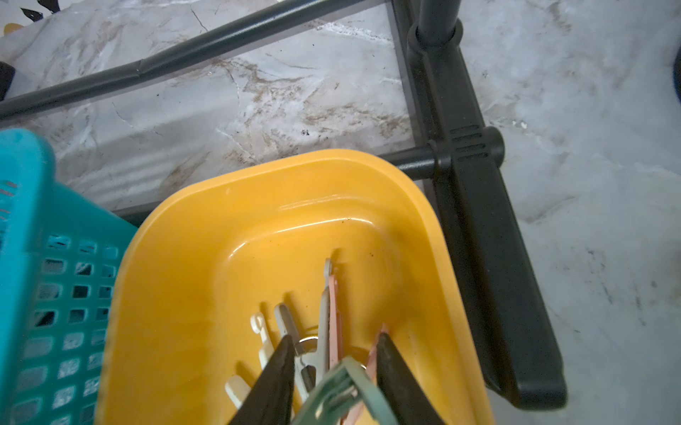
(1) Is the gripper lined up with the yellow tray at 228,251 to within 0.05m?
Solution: no
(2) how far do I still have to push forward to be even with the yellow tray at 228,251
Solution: 83mm
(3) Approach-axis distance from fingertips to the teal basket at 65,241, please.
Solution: 34mm
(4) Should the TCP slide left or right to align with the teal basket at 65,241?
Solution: left
